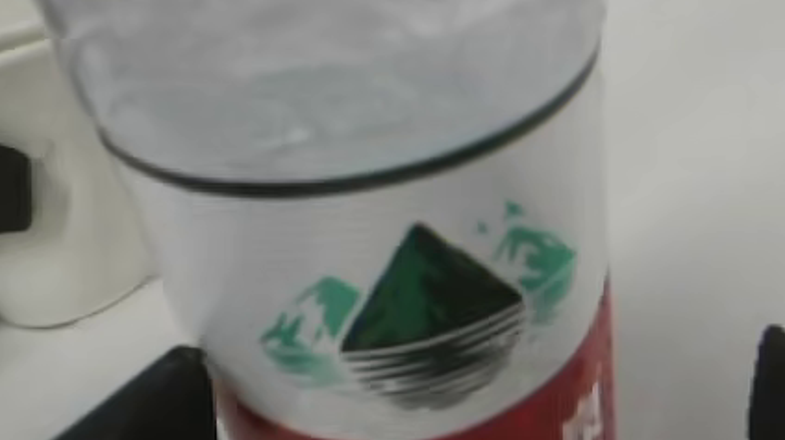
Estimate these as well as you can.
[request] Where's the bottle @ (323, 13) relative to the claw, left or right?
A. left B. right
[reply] A
